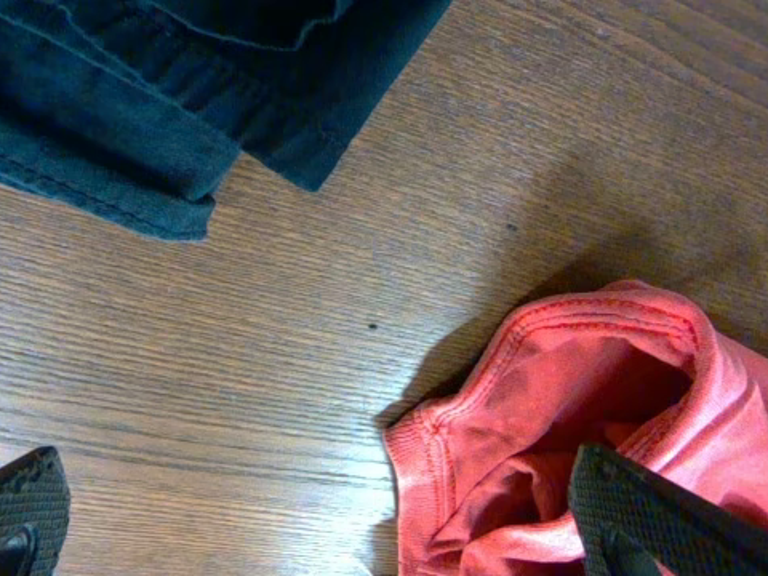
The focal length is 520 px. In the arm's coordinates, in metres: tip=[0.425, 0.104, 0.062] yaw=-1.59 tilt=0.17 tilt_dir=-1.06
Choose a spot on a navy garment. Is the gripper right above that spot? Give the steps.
Navy garment: pixel (100, 101)
Spot straight below the gripper: (287, 316)
Gap right in the image ≈ -0.037 m
Gap up in the image ≈ 0.063 m
Image right, in the arm's axes = (cos(yaw), sin(yaw)) = (cos(-1.59), sin(-1.59)) = (-0.019, -1.000)
Image up, in the arm's axes = (-sin(yaw), cos(yaw)) = (1.000, -0.019)
Move = gap right × image right + gap up × image up = -0.037 × (-0.019, -1.000) + 0.063 × (1.000, -0.019) = (0.064, 0.036) m
Target = tip + move = (0.425, 0.104) + (0.064, 0.036) = (0.489, 0.140) m
Distance to move = √(0.064² + 0.036²) = 0.073 m
Lined up (within 0.02 m)? 0.073 ≥ 0.02, so no
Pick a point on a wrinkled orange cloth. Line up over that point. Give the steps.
Wrinkled orange cloth: pixel (612, 368)
Spot straight below the gripper: (287, 316)
Gap right in the image ≈ 0.105 m
Gap up in the image ≈ -0.019 m
Image right, in the arm's axes = (cos(yaw), sin(yaw)) = (cos(-1.59), sin(-1.59)) = (-0.019, -1.000)
Image up, in the arm's axes = (-sin(yaw), cos(yaw)) = (1.000, -0.019)
Move = gap right × image right + gap up × image up = 0.105 × (-0.019, -1.000) + (-0.019) × (1.000, -0.019) = (-0.021, -0.105) m
Target = tip + move = (0.425, 0.104) + (-0.021, -0.105) = (0.404, -0.001) m
Distance to move = √((-0.021)² + (-0.105)²) = 0.107 m
Lined up to begin with (within 0.02 m)? 0.107 ≥ 0.02, so no
